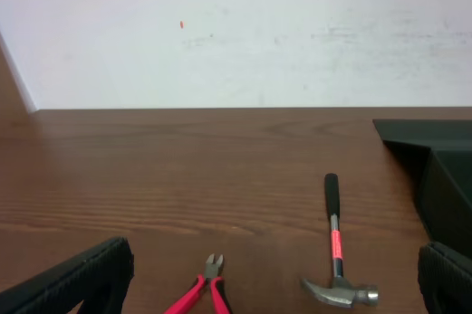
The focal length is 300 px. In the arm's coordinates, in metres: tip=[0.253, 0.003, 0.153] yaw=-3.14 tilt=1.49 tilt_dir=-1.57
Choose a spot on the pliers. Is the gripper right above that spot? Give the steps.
Pliers: at (211, 278)
Going straight down, the gripper lands: below the image
Gap right in the image ≈ -0.062 m
Gap up in the image ≈ 0.105 m
Image right, in the arm's axes = (cos(yaw), sin(yaw)) = (cos(-3.14), sin(-3.14)) = (-1.000, -0.002)
Image up, in the arm's axes = (-sin(yaw), cos(yaw)) = (0.002, -1.000)
Move = gap right * image right + gap up * image up = -0.062 * (-1.000, -0.002) + 0.105 * (0.002, -1.000) = (0.062, -0.105) m
New position = tip + move = (0.253, 0.003) + (0.062, -0.105) = (0.315, -0.102) m
Distance to move = sqrt(0.062^2 + (-0.105)^2) = 0.122 m
Lined up (within 0.02 m)? 0.122 >= 0.02, so no
